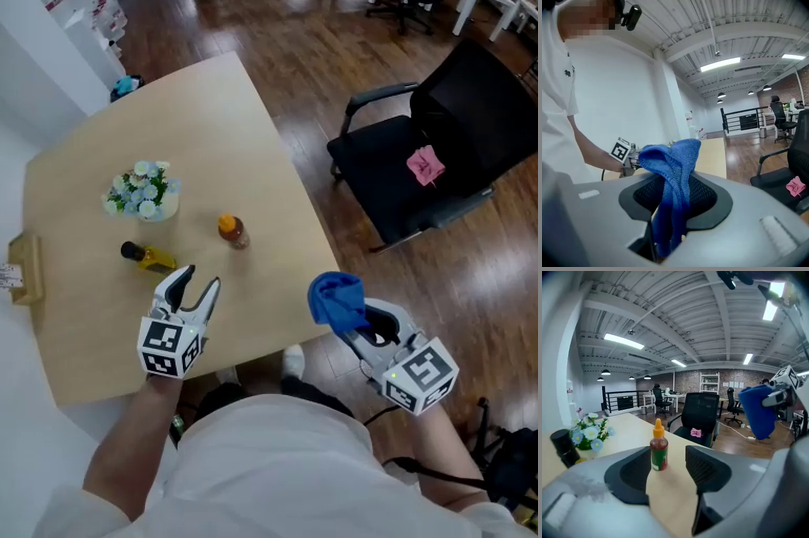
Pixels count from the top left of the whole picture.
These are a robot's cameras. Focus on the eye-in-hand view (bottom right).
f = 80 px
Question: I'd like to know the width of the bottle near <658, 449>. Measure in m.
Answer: About 0.051 m.

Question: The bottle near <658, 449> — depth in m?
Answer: About 0.204 m.

